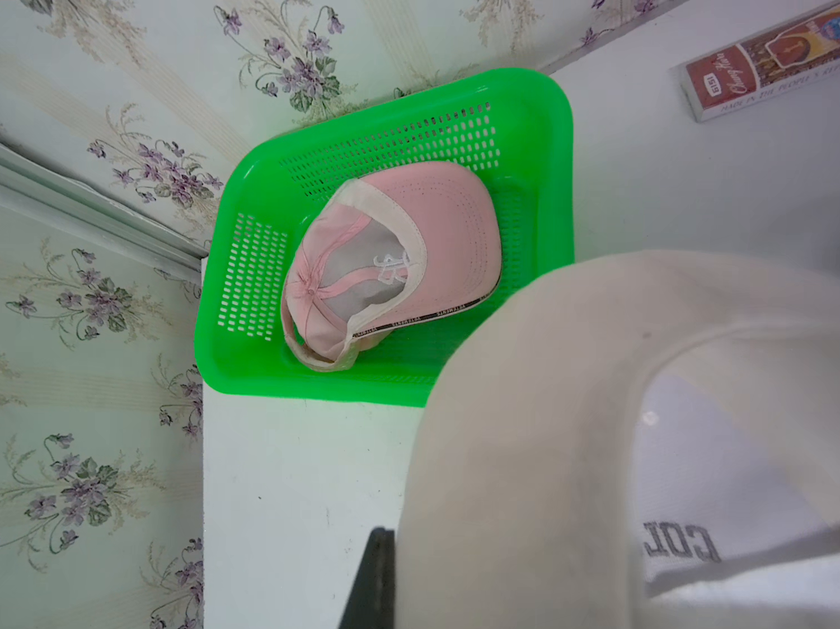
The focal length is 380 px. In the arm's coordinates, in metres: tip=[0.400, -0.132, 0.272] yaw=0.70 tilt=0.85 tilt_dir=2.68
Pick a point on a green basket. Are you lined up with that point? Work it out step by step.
Green basket: at (493, 122)
Going straight down, the gripper lands at: (529, 479)
Gap right in the image ≈ 0.006 m, ignoring height (the point only appears left of the landing spot because of the viewpoint)
Gap up in the image ≈ 0.292 m
Image right, in the arm's axes = (cos(yaw), sin(yaw)) = (cos(0.70), sin(0.70)) = (0.765, 0.644)
Image up, in the arm's axes = (-sin(yaw), cos(yaw)) = (-0.644, 0.765)
Move = gap right * image right + gap up * image up = 0.006 * (0.765, 0.644) + 0.292 * (-0.644, 0.765) = (-0.183, 0.227) m
New position = tip + move = (0.400, -0.132) + (-0.183, 0.227) = (0.217, 0.095) m
Length of the move = sqrt((-0.183)^2 + 0.227^2) = 0.292 m
Lined up (within 0.02 m)? 0.292 >= 0.02, so no
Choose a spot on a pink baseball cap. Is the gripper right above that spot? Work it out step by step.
Pink baseball cap: at (396, 259)
Going straight down, the gripper lands at: (529, 479)
Gap right in the image ≈ -0.115 m
Gap up in the image ≈ 0.211 m
Image right, in the arm's axes = (cos(yaw), sin(yaw)) = (cos(0.70), sin(0.70)) = (0.765, 0.644)
Image up, in the arm's axes = (-sin(yaw), cos(yaw)) = (-0.644, 0.765)
Move = gap right * image right + gap up * image up = -0.115 * (0.765, 0.644) + 0.211 * (-0.644, 0.765) = (-0.224, 0.087) m
New position = tip + move = (0.400, -0.132) + (-0.224, 0.087) = (0.176, -0.045) m
Length of the move = sqrt((-0.224)^2 + 0.087^2) = 0.240 m
Lined up (within 0.02 m)? 0.240 >= 0.02, so no
